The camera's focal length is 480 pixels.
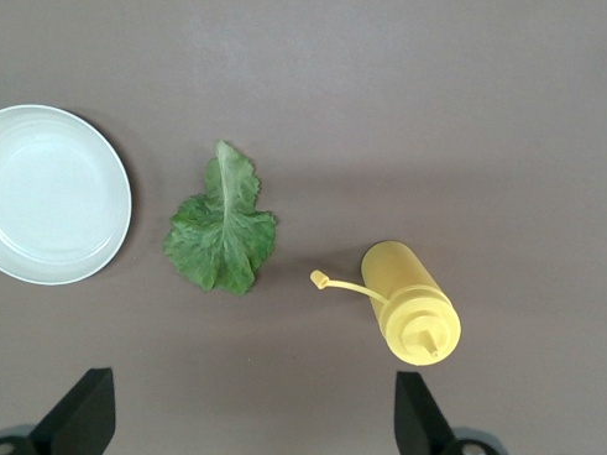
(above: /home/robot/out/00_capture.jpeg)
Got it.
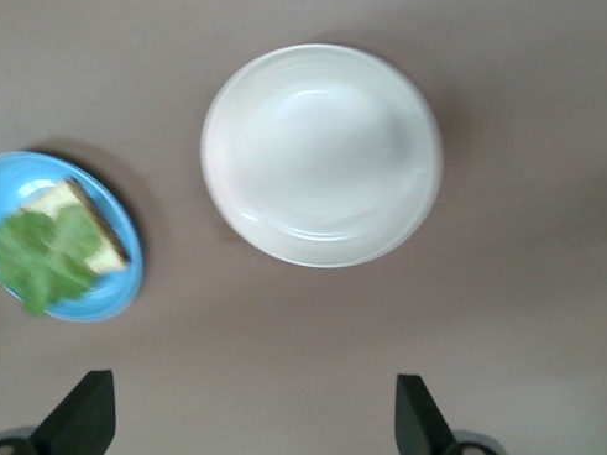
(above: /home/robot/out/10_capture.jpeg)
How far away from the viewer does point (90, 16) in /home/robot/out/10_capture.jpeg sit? around 40.1 centimeters
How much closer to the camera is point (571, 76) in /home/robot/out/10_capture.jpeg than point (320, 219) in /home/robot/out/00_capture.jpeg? 18.1 centimeters
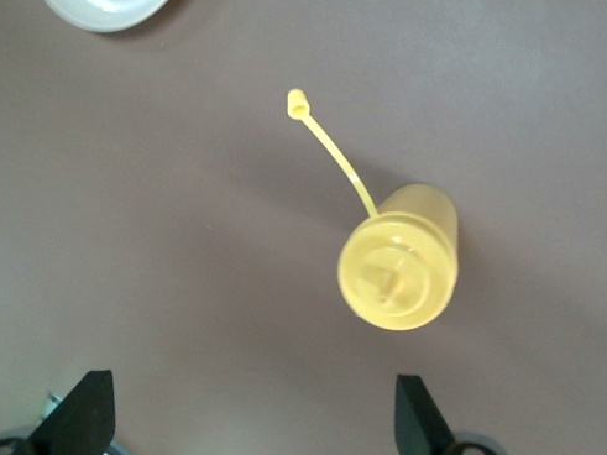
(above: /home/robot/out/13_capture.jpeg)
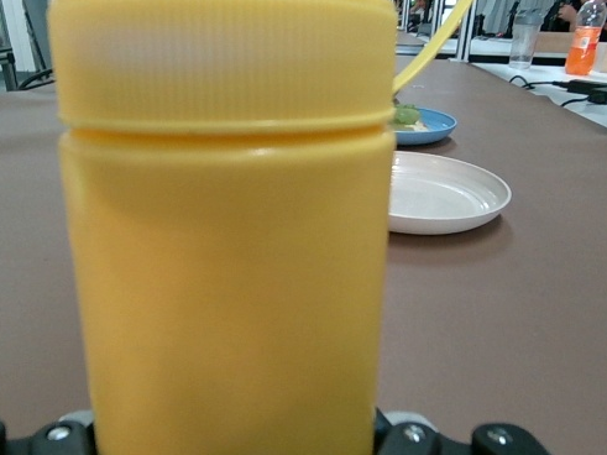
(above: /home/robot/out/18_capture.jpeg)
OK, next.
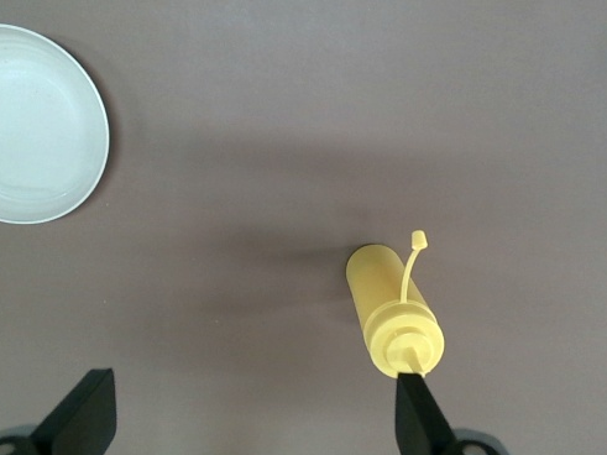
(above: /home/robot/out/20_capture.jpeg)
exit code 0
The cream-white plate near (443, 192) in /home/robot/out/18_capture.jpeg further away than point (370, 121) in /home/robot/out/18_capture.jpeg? yes
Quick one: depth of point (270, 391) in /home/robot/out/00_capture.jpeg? around 59.4 centimeters
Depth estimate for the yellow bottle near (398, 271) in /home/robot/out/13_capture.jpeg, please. around 25.0 centimeters
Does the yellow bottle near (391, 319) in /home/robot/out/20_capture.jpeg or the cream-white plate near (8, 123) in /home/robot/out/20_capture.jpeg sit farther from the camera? the cream-white plate
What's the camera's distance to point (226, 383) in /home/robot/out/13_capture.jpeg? around 50.8 centimeters
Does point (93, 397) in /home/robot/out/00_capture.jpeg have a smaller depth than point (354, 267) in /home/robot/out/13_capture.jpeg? yes
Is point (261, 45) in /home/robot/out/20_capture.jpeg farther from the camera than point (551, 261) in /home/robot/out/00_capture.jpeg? no
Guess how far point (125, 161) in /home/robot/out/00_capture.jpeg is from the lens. around 52.4 centimeters
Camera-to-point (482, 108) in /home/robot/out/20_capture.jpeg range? around 50.0 centimeters
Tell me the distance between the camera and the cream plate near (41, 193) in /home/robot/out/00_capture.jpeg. around 52.6 centimeters
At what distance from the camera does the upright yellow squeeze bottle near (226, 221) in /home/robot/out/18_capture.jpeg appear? around 6.9 centimeters
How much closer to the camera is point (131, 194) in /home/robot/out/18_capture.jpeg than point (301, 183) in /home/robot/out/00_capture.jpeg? 46.2 centimeters
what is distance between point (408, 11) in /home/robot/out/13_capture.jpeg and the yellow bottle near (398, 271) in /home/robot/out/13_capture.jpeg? around 23.7 centimeters
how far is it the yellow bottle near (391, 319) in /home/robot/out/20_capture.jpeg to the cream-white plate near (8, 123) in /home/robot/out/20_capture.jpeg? around 42.9 centimeters
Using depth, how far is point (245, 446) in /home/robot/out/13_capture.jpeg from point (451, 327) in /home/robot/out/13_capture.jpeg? around 26.0 centimeters
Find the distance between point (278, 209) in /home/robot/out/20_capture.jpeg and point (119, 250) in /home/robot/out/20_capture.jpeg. around 18.6 centimeters
